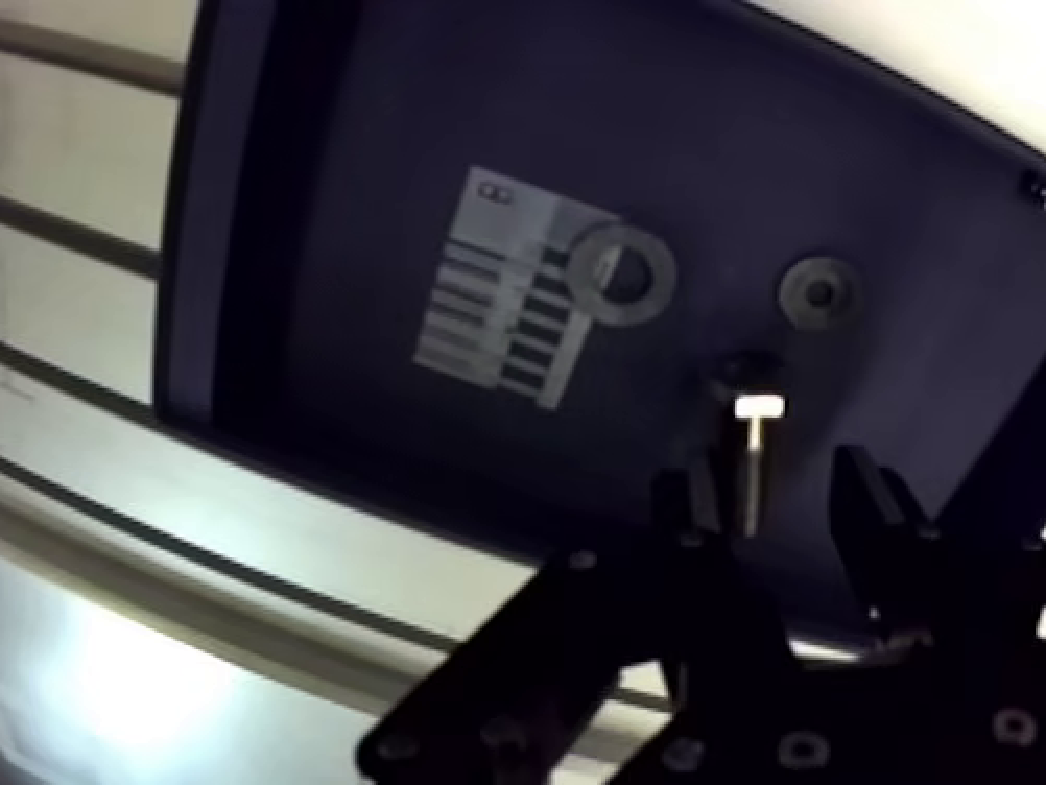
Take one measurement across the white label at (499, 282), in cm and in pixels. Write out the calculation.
Real span ~ 3.2 cm
Opposite edges: (439, 263), (578, 309)
Span in pixels = sqrt((578 - 439)**2 + (309 - 263)**2) = 146 px
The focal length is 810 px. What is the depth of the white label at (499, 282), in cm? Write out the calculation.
Depth = focal length * real span / span in pixels = 810 * 3.2 / 146 = 17.8 cm
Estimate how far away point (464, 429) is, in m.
0.193
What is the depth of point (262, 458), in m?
0.173
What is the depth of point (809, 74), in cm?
14.8
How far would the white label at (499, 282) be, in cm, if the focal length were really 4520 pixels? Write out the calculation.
Depth = focal length * real span / span in pixels = 4520 * 3.2 / 146 = 99.1 cm
